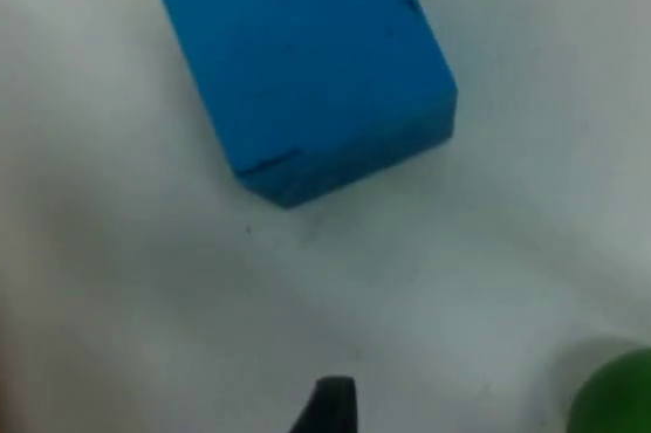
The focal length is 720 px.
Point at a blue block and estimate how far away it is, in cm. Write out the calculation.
Pixel: (322, 75)
Opposite edges: (203, 100), (420, 8)
Size in the image = √((420 - 203)² + (100 - 8)²) = 236 px
Physical size ≈ 5.3 cm
Depth = focal length × physical size / size in the image = 720 × 5.3 / 236 = 16.2 cm
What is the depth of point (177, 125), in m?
0.21
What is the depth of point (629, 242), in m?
0.20
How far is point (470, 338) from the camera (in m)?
0.20
